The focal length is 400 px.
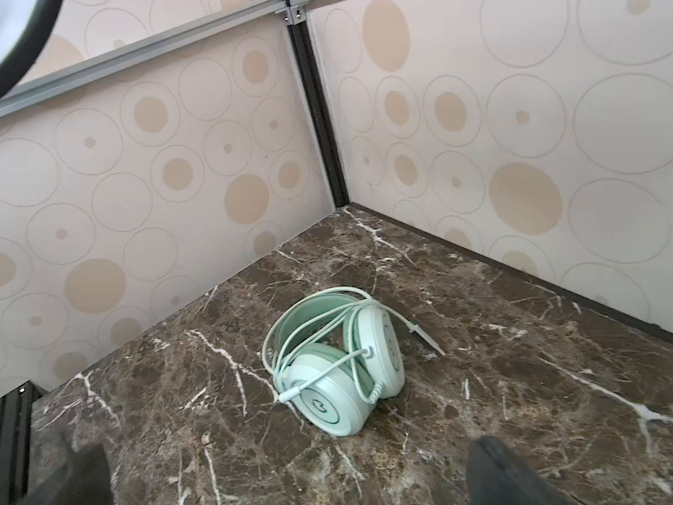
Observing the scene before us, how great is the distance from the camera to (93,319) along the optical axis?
71.8 centimetres

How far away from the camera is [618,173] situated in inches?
18.88

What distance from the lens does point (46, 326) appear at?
2.205 feet

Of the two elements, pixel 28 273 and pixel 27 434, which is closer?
pixel 27 434

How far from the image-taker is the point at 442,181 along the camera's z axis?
27.41 inches

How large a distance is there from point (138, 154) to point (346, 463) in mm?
577

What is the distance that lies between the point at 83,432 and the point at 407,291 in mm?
527

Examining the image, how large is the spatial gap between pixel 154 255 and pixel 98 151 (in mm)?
210

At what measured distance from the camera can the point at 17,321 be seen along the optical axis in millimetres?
642

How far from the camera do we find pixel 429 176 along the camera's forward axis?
0.71 meters

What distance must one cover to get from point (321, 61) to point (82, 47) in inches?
17.03

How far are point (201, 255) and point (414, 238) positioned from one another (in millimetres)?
430

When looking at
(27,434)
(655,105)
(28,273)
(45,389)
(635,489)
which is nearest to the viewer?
(635,489)

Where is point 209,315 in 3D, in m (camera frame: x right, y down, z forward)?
(-0.235, 0.108, 0.711)

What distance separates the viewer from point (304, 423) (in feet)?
1.63

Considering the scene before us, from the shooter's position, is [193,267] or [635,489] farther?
[193,267]

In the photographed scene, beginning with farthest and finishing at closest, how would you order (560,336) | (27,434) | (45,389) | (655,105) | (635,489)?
(45,389) → (27,434) → (560,336) → (655,105) → (635,489)

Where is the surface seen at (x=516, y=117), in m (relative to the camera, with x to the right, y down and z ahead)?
(0.229, -0.165, 0.536)

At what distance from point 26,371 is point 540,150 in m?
0.90

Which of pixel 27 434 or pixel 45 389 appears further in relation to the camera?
pixel 45 389

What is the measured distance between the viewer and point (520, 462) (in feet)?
0.29

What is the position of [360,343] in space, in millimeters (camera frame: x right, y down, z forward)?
(24, 93, 454)

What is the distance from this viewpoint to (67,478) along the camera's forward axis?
7.5 centimetres
